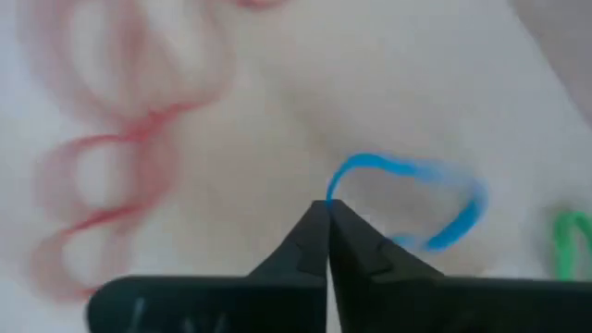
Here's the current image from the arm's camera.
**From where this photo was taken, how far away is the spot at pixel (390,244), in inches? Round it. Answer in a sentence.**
In camera coordinates, the spot at pixel (390,244) has a depth of 3 inches.

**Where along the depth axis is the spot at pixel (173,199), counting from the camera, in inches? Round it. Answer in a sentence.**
The spot at pixel (173,199) is at a depth of 5 inches.

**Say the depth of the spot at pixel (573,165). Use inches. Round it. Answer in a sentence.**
The spot at pixel (573,165) is at a depth of 5 inches.

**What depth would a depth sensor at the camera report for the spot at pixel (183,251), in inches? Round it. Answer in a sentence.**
The estimated depth of the spot at pixel (183,251) from the camera is 5 inches.

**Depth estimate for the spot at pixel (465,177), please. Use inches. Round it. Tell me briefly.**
The depth at the spot at pixel (465,177) is 5 inches.

